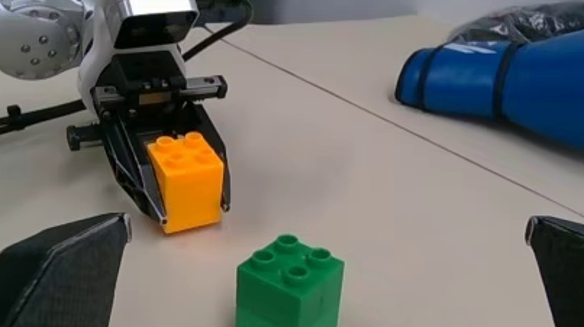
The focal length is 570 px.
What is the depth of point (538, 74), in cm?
45.6
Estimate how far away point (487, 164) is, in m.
0.422
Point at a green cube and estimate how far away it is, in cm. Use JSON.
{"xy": [290, 284], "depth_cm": 21.3}
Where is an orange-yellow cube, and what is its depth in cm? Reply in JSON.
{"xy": [190, 170], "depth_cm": 29.2}
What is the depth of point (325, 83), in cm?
57.0
